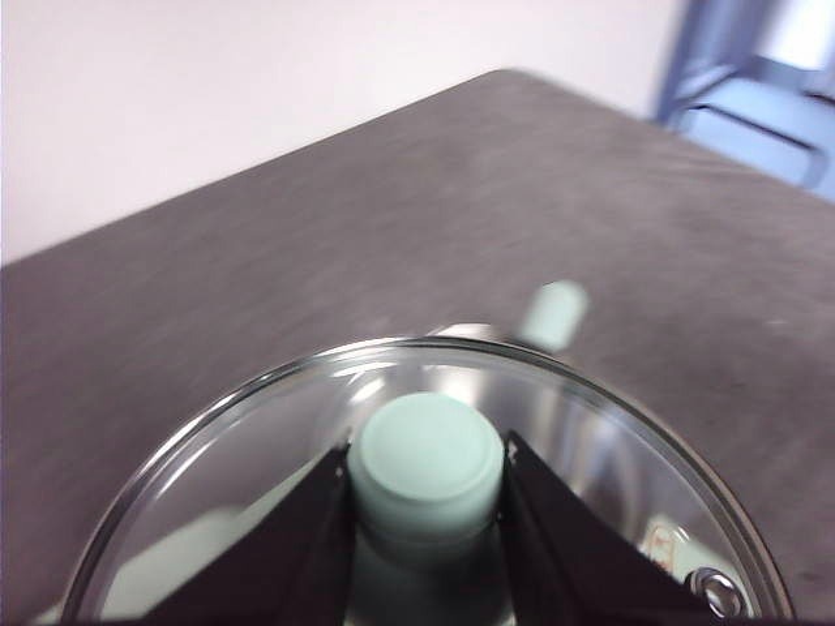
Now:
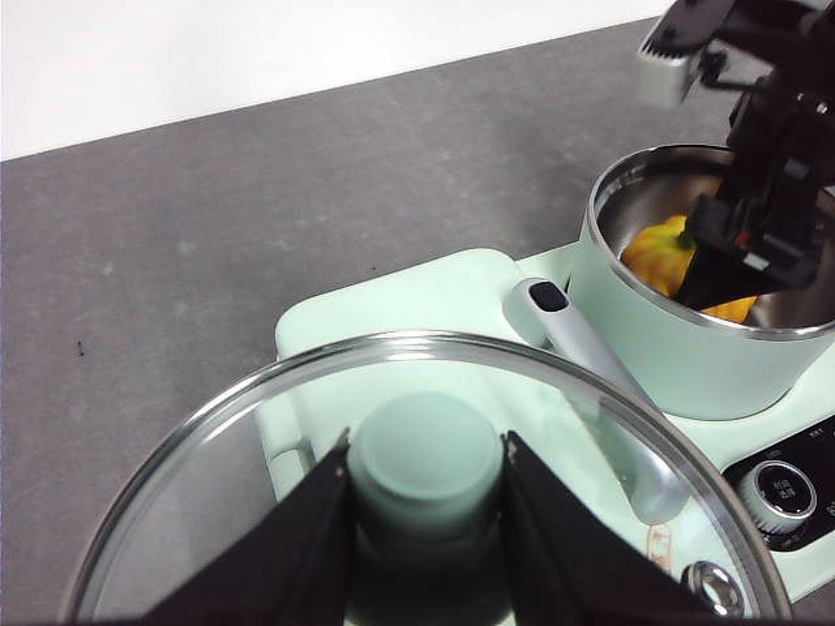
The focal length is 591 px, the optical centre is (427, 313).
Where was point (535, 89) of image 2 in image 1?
[266, 220]
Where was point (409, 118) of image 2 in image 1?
[110, 286]
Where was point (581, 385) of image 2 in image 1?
moved
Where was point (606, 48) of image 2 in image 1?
[337, 159]
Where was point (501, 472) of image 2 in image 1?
on the gripper
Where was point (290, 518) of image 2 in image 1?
on the gripper
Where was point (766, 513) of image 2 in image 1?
out of view
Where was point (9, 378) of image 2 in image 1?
out of view
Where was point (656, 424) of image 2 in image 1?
moved
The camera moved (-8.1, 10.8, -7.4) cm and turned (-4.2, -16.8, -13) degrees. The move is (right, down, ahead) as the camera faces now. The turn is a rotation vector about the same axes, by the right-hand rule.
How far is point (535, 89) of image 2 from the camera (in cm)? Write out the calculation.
In image 1: (266, 220)
Lens distortion: small
Corrected for the turn = (266, 220) rotated by (4.2, 16.8, 13) degrees = (470, 164)
Disparity in y = 164 - 89 = 75 px
Pixels from centre = 164 - 313 = -149 px
Depth = (focal length × move down - pixels from centre × move ahead) / disparity = (591 × 10.8 - (-149) × (-7.4)) / 75 = (6382.8 - 1102.6) / 75 = 5280.2 / 75 = 70.4 cm
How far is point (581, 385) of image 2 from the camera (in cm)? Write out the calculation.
In image 1: it moved, so can't triangulate
Depth by eye ≈ 17.1 cm
